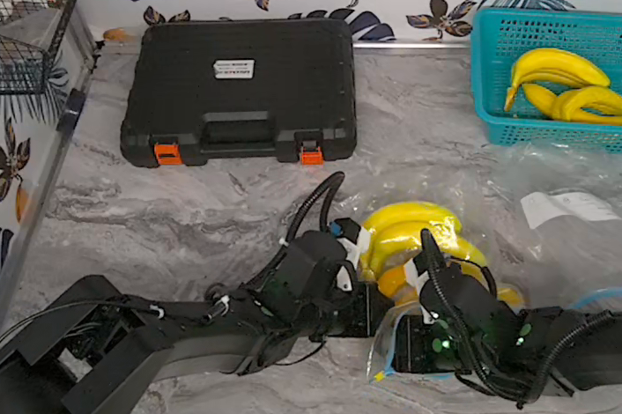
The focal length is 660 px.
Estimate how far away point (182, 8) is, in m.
1.228
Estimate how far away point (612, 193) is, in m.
1.013
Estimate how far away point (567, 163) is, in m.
1.047
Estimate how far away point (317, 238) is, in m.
0.749
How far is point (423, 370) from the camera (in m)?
0.777
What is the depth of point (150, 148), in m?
1.017
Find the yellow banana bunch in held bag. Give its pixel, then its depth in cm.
(551, 65), 110.7 cm
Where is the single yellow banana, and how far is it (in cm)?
(588, 103), 105.4 cm
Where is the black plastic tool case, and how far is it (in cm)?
(248, 92), 108.2 cm
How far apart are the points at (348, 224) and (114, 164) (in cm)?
45.5
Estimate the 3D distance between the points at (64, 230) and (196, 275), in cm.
22.5
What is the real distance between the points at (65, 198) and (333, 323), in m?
0.521
